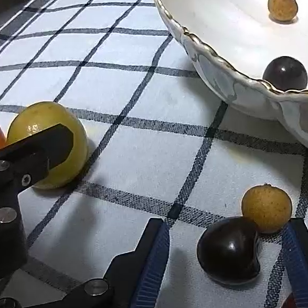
**Question:** How much greater is the camera distance to the surface at (54, 203) than to the dark plum at (230, 250)?
a) 2.3 inches
b) 1.3 inches
**Answer:** a)

**Question:** What's nearer the camera in this picture, the surface at (10, 67) or the surface at (116, 307)?
a) the surface at (10, 67)
b) the surface at (116, 307)
**Answer:** b)

**Question:** What is the distance between the camera and the surface at (236, 303)?
a) 3.2 inches
b) 4.9 inches
c) 1.3 inches
d) 2.0 inches
**Answer:** b)

**Question:** Which one is deeper in the image, the surface at (84, 121) or the surface at (149, 158)?
a) the surface at (84, 121)
b) the surface at (149, 158)
**Answer:** a)

**Question:** how far the dark plum at (230, 250) from the surface at (54, 203)
a) 7.8 inches
b) 4.1 inches
c) 2.2 inches
**Answer:** b)

**Question:** What is the depth value of the surface at (6, 268)?
a) 3.4 inches
b) 6.1 inches
**Answer:** a)

**Question:** Roughly how far is the surface at (149, 158) from the surface at (10, 67) in the actual scene?
a) 7.4 inches
b) 12.5 inches
**Answer:** a)

